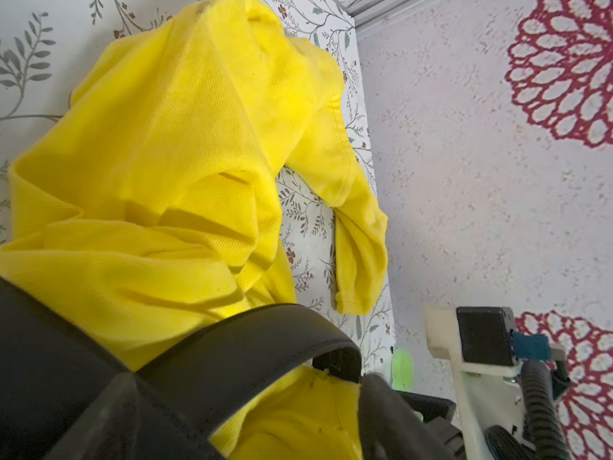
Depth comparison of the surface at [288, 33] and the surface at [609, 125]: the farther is the surface at [609, 125].
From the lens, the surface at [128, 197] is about 148mm away.
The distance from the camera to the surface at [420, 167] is 559mm.
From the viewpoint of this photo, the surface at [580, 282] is 468mm away.
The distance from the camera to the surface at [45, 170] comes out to 139mm.
